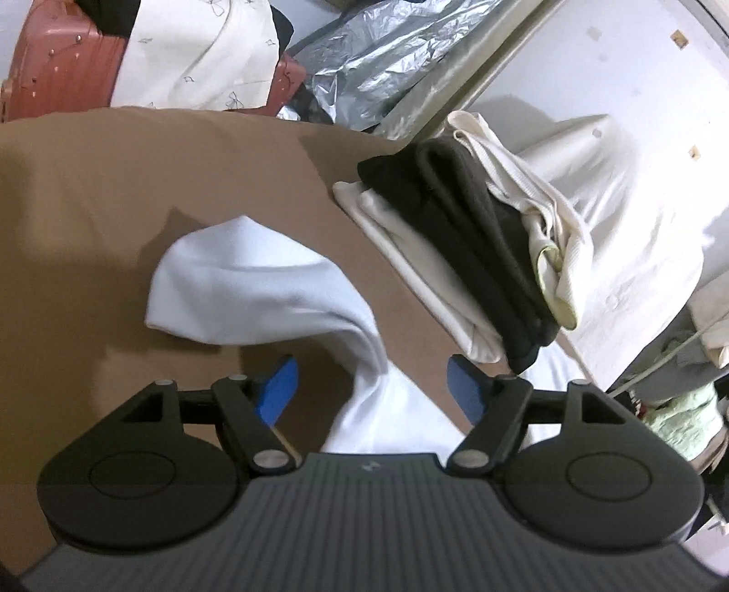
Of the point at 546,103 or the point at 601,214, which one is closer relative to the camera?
the point at 601,214

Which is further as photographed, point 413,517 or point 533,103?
point 533,103

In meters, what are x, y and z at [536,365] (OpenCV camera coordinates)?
(0.280, 0.120, 0.521)

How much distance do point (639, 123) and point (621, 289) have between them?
0.745 metres

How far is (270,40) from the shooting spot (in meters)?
0.308

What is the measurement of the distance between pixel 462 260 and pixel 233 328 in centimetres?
25.2

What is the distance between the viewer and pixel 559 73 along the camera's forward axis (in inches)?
38.20

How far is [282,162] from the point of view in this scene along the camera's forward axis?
1.100ft

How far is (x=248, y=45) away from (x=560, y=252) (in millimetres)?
426

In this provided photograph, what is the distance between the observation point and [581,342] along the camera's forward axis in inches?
36.02

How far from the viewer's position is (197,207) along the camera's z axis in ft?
0.737

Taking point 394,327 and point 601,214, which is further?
point 601,214

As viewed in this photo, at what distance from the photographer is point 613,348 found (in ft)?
2.938

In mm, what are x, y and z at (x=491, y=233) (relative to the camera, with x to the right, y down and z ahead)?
(121, -62, 327)

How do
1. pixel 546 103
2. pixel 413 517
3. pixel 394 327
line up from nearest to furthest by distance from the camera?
pixel 413 517
pixel 394 327
pixel 546 103

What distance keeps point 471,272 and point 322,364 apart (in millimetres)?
196

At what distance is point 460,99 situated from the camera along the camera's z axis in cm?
103.9

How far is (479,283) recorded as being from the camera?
1.150ft

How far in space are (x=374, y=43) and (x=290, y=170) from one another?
2.229 feet

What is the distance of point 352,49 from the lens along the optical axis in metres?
0.723

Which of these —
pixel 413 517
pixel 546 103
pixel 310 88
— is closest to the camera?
pixel 413 517

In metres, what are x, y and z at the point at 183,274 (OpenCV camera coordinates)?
(-0.099, -0.010, 0.159)

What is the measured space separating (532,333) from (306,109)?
72.5 cm
